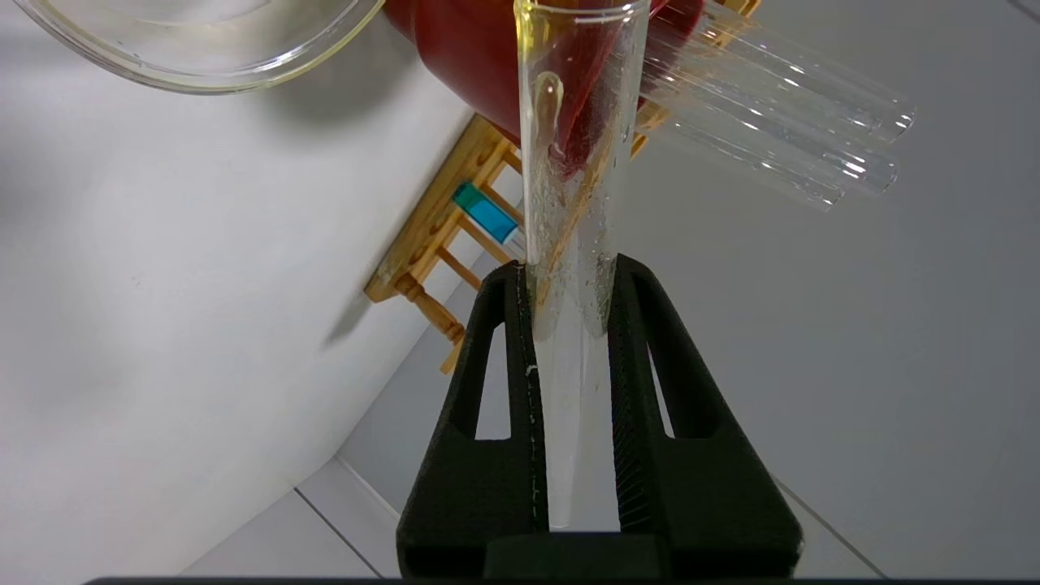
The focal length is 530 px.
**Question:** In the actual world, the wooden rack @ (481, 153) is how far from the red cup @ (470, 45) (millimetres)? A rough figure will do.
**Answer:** Roughly 170 mm.

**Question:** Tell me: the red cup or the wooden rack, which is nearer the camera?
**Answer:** The red cup.

